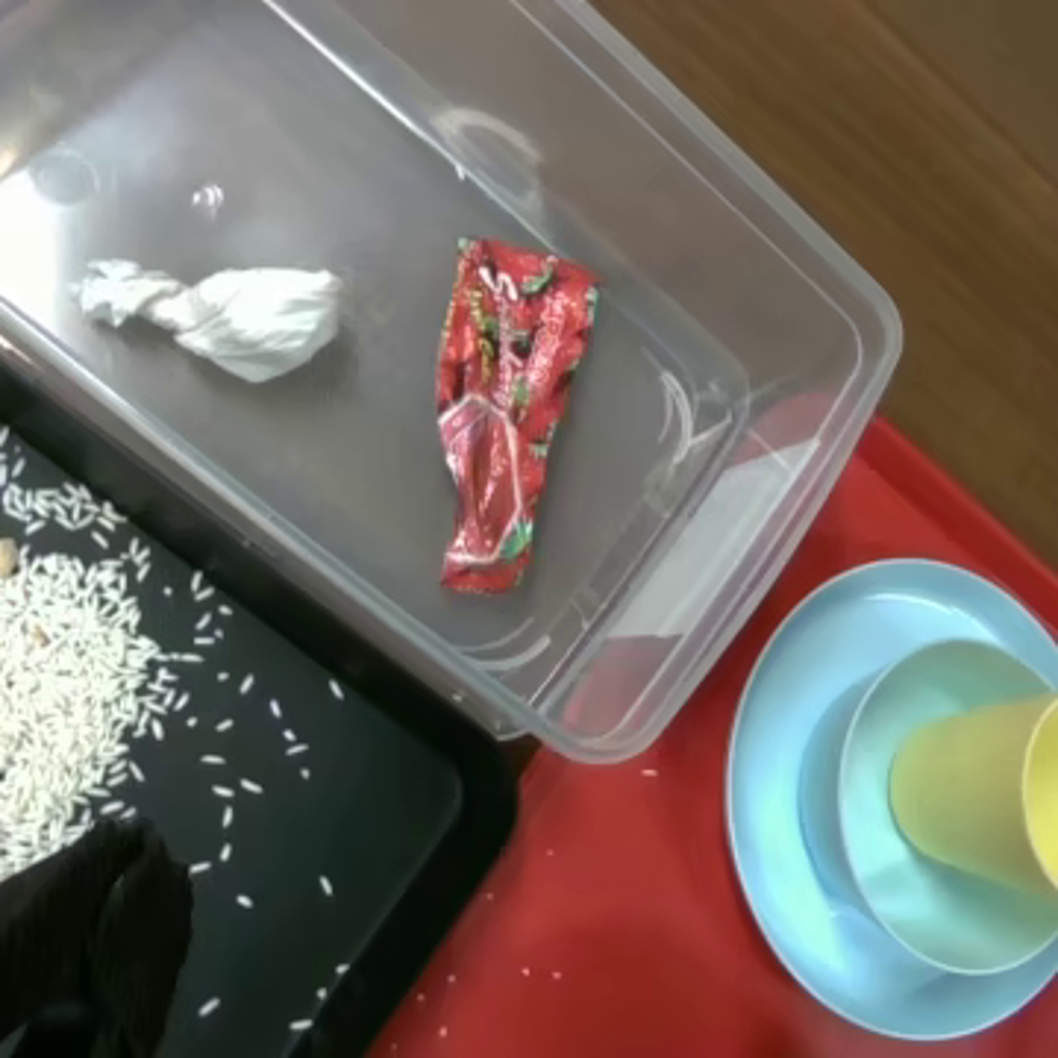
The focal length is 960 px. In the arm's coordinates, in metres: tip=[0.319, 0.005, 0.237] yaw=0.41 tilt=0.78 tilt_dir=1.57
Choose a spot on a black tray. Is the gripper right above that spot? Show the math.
Black tray: at (389, 824)
Spot straight below the gripper: (361, 795)
Offset right in the image ≈ 0.010 m
Offset up in the image ≈ -0.010 m
Image right, in the arm's axes = (cos(yaw), sin(yaw)) = (cos(0.41), sin(0.41)) = (0.917, 0.399)
Image up, in the arm's axes = (-sin(yaw), cos(yaw)) = (-0.399, 0.917)
Move = offset right × image right + offset up × image up = 0.010 × (0.917, 0.399) + (-0.010) × (-0.399, 0.917) = (0.013, -0.005) m
Goal = tip + move = (0.319, 0.005) + (0.013, -0.005) = (0.332, 0.000) m
Length of the move = √(0.013² + (-0.005)²) = 0.014 m
Lined up (within 0.02 m)? 0.014 < 0.02, so yes
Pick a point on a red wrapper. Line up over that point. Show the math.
Red wrapper: at (518, 318)
Spot straight below the gripper: (361, 795)
Offset right in the image ≈ 0.042 m
Offset up in the image ≈ 0.174 m
Image right, in the arm's axes = (cos(yaw), sin(yaw)) = (cos(0.41), sin(0.41)) = (0.917, 0.399)
Image up, in the arm's axes = (-sin(yaw), cos(yaw)) = (-0.399, 0.917)
Move = offset right × image right + offset up × image up = 0.042 × (0.917, 0.399) + 0.174 × (-0.399, 0.917) = (-0.031, 0.176) m
Goal = tip + move = (0.319, 0.005) + (-0.031, 0.176) = (0.288, 0.181) m
Length of the move = √((-0.031)² + 0.176²) = 0.179 m
Lined up before moving (within 0.02 m)? 0.179 ≥ 0.02, so no
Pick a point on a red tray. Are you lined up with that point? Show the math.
Red tray: at (603, 956)
Spot straight below the gripper: (361, 795)
Offset right in the image ≈ 0.087 m
Offset up in the image ≈ -0.055 m
Image right, in the arm's axes = (cos(yaw), sin(yaw)) = (cos(0.41), sin(0.41)) = (0.917, 0.399)
Image up, in the arm's axes = (-sin(yaw), cos(yaw)) = (-0.399, 0.917)
Move = offset right × image right + offset up × image up = 0.087 × (0.917, 0.399) + (-0.055) × (-0.399, 0.917) = (0.102, -0.016) m
Goal = tip + move = (0.319, 0.005) + (0.102, -0.016) = (0.421, -0.011) m
Length of the move = √(0.102² + (-0.016)²) = 0.103 m
Lined up (within 0.02 m)? 0.103 ≥ 0.02, so no
